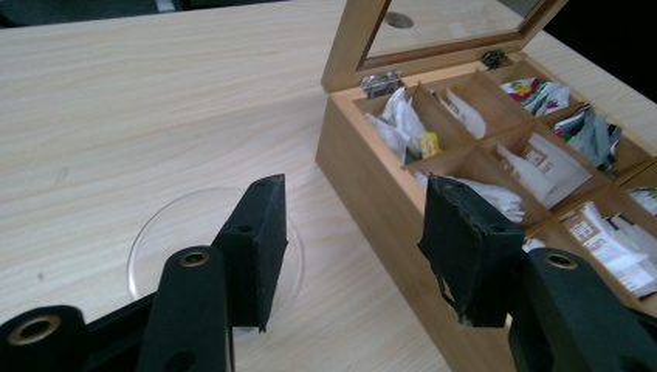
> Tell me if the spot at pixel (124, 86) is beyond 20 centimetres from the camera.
yes
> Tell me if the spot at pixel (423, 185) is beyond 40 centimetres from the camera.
no
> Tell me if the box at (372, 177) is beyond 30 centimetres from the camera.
no
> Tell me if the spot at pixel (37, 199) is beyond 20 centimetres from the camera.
yes
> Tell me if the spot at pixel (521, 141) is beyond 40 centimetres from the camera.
no
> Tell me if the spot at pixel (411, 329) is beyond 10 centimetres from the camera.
yes
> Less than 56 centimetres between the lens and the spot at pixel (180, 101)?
yes
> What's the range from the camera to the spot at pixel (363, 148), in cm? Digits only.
22.8
